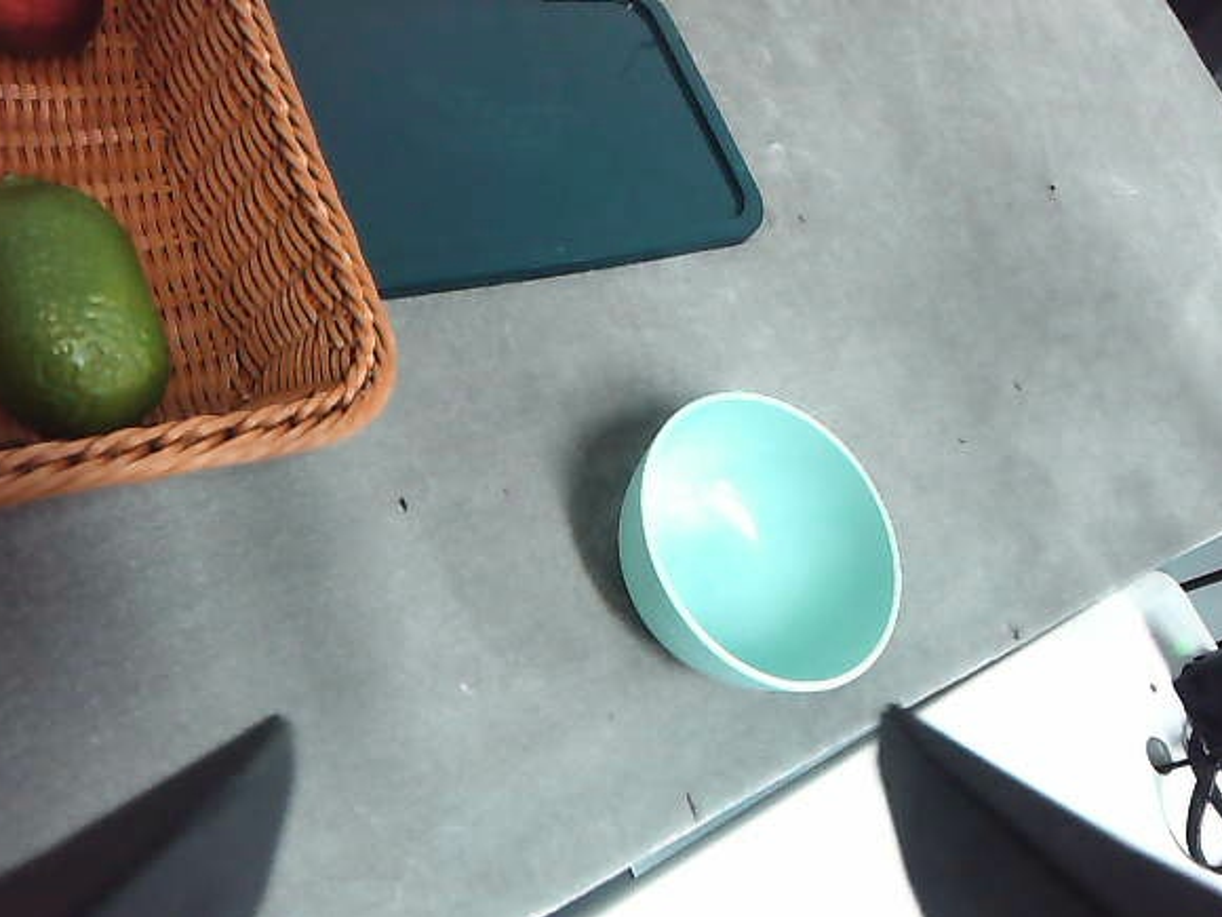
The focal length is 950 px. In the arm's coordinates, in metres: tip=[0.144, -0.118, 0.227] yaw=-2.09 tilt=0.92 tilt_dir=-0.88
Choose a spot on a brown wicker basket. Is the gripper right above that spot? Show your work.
Brown wicker basket: at (302, 232)
Where the gripper would land: (303, 899)
Offset right in the picture ≈ -0.038 m
Offset up in the picture ≈ 0.198 m
Picture right, in the arm's axes = (cos(yaw), sin(yaw)) = (cos(-2.09), sin(-2.09)) = (-0.496, -0.868)
Picture up, in the arm's axes = (-sin(yaw), cos(yaw)) = (0.868, -0.496)
Move = offset right × picture right + offset up × picture up = -0.038 × (-0.496, -0.868) + 0.198 × (0.868, -0.496) = (0.191, -0.065) m
Target = tip + move = (0.144, -0.118) + (0.191, -0.065) = (0.335, -0.183) m
Distance to move = √(0.191² + (-0.065)²) = 0.202 m
Lined up (within 0.02 m)? 0.202 ≥ 0.02, so no
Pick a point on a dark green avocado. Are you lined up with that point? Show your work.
Dark green avocado: at (57, 306)
Where the gripper would land: (303, 899)
Offset right in the picture ≈ -0.097 m
Offset up in the picture ≈ 0.142 m
Picture right, in the arm's axes = (cos(yaw), sin(yaw)) = (cos(-2.09), sin(-2.09)) = (-0.496, -0.868)
Picture up, in the arm's axes = (-sin(yaw), cos(yaw)) = (0.868, -0.496)
Move = offset right × picture right + offset up × picture up = -0.097 × (-0.496, -0.868) + 0.142 × (0.868, -0.496) = (0.171, 0.014) m
Target = tip + move = (0.144, -0.118) + (0.171, 0.014) = (0.315, -0.104) m
Distance to move = √(0.171² + 0.014²) = 0.172 m
Lined up (within 0.02 m)? 0.172 ≥ 0.02, so no
